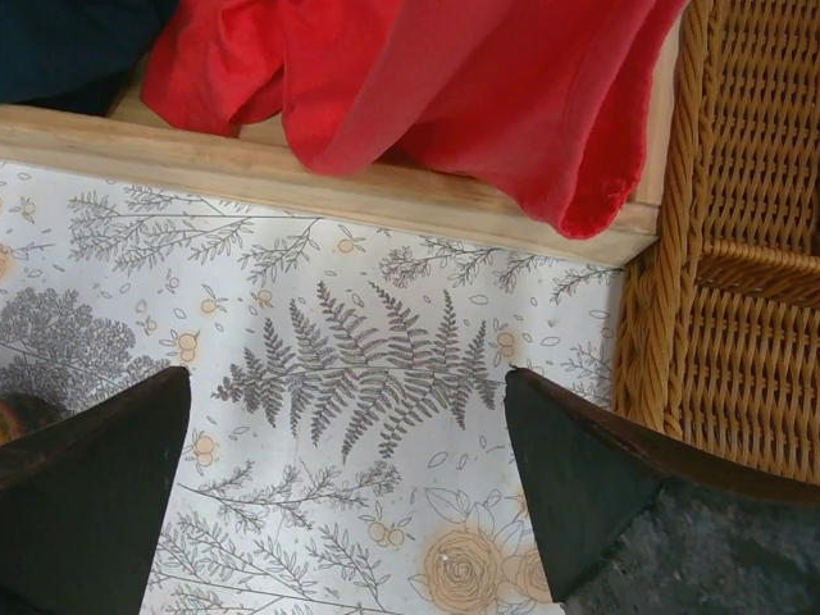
Operator: Where in the image can you see a divided wicker basket?
Robot: (774, 320)
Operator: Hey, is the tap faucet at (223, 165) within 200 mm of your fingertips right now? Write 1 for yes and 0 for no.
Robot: The camera can't see the tap faucet from here.
